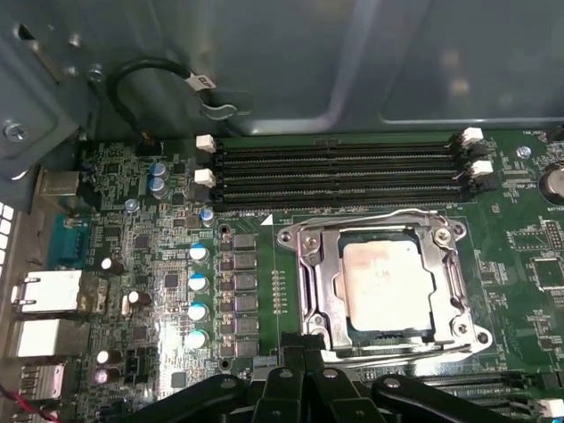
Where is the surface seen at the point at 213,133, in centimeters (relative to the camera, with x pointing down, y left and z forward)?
(-4.6, 4.1, 20.8)

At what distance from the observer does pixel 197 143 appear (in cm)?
18.9

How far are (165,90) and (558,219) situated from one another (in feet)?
0.74

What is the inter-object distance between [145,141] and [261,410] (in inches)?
6.09

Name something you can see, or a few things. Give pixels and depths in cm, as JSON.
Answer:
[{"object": "metal-framed socket", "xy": [308, 264], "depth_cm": 18.1}, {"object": "green board", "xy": [130, 219], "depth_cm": 19.1}, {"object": "cpu", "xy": [384, 280], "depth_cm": 17.6}]

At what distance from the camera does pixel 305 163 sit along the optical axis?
0.20 m

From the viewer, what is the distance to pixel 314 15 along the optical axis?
141 millimetres

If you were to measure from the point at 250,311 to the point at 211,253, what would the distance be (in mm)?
36

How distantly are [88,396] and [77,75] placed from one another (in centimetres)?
14.4

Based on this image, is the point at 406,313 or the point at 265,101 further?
the point at 265,101

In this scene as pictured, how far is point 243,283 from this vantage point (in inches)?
6.83

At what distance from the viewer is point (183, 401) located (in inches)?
3.74

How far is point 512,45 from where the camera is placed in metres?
0.16

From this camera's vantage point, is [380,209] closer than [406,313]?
No

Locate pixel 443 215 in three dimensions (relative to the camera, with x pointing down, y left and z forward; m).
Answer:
(0.002, -0.090, 0.197)

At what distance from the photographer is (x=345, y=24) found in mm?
145

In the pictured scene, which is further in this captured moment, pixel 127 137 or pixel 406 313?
pixel 127 137

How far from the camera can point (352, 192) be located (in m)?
0.20
